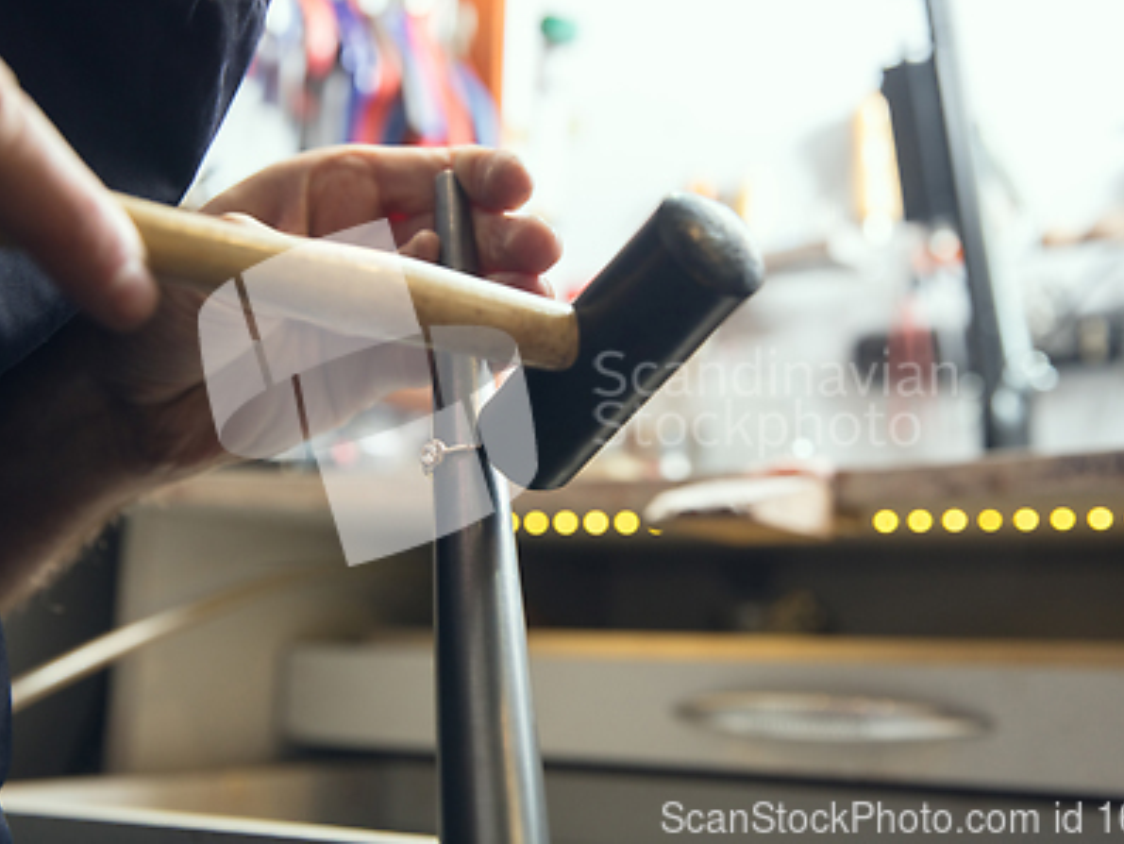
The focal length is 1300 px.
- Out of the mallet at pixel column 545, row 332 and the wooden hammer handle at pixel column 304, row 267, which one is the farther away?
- My answer is the mallet.
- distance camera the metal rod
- I'd say 14.7 in.
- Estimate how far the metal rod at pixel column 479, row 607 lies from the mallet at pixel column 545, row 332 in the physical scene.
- Around 3.2 in.
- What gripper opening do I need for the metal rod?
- About 0.9 in, judging by the image.
